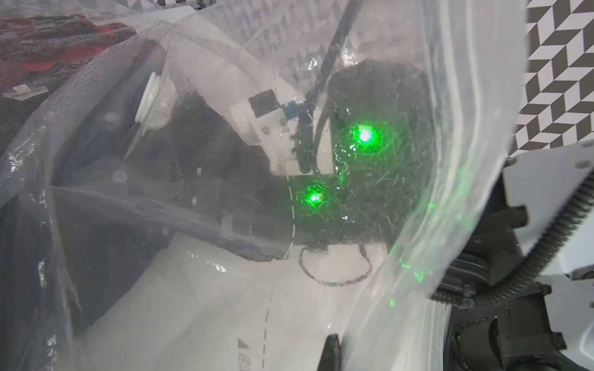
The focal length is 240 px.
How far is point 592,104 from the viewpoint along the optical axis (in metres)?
0.383

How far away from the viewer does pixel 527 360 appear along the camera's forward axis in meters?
0.214

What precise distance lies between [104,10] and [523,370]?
2.362 feet

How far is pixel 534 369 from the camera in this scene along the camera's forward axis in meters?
0.207

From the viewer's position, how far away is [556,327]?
0.650 ft

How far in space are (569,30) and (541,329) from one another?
43.3cm

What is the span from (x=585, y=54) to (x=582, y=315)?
0.410 metres

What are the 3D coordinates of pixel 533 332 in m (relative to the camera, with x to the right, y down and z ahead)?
(0.232, 0.135, 0.212)

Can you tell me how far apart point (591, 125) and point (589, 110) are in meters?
0.028

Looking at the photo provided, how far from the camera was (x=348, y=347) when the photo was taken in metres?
0.079

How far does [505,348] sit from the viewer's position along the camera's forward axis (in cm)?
23.0

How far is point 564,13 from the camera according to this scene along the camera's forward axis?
34.5cm

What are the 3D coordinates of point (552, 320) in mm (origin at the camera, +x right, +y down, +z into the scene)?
(241, 120, 204)

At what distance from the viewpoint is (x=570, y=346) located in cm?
18.4

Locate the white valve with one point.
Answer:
[153, 99]
